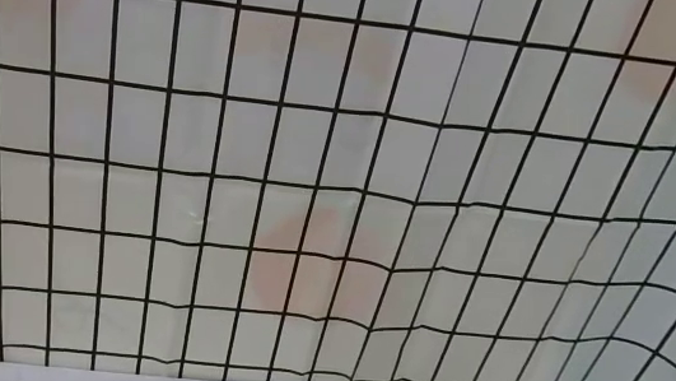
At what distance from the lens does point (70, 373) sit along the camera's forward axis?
64.3 cm

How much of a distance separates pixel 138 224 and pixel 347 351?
290 mm

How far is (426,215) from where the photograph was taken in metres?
0.645

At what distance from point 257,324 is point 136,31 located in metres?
0.362

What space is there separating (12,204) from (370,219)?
0.361 m

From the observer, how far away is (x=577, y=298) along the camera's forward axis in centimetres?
73.9

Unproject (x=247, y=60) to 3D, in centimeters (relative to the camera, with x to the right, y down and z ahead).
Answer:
(-8.2, -12.8, 55.8)

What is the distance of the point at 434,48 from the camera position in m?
0.583

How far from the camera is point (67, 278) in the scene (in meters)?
0.611

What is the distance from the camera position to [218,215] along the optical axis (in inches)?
24.27

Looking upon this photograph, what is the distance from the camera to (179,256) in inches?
24.60

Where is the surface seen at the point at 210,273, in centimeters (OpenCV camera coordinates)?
(-13.6, 9.8, 64.1)

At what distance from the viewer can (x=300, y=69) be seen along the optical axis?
57.2 centimetres

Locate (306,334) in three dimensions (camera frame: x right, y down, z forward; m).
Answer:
(-0.035, 0.181, 0.691)

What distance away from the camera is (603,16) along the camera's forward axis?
1.988 feet
